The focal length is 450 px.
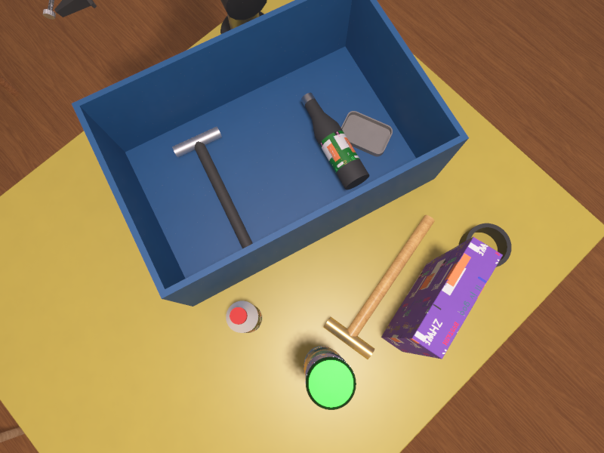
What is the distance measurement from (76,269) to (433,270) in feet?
2.438

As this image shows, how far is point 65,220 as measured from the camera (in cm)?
100.5

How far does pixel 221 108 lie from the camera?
41.84 inches

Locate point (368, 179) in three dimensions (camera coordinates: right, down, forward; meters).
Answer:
(0.148, -0.106, 1.021)

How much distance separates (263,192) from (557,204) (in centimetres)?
65.3

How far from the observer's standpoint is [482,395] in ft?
5.307

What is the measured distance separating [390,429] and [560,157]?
4.696ft

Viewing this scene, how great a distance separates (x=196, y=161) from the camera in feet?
3.389

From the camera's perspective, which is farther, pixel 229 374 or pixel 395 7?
pixel 395 7

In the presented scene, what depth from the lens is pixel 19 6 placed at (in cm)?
199.4

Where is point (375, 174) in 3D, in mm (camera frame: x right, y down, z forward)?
(166, -116, 1024)

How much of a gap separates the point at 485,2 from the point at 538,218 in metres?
1.407

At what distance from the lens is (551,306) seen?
1688 millimetres

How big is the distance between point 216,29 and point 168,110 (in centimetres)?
28.3

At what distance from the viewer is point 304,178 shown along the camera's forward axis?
1.022 metres

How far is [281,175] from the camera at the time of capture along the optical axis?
1024 millimetres

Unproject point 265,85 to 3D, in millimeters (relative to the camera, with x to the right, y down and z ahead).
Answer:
(-87, -333, 1076)

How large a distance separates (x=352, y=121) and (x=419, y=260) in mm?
352

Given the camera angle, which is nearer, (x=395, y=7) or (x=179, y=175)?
(x=179, y=175)

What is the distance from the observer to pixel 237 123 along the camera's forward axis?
41.49 inches

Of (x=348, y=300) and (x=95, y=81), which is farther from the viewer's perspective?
(x=95, y=81)
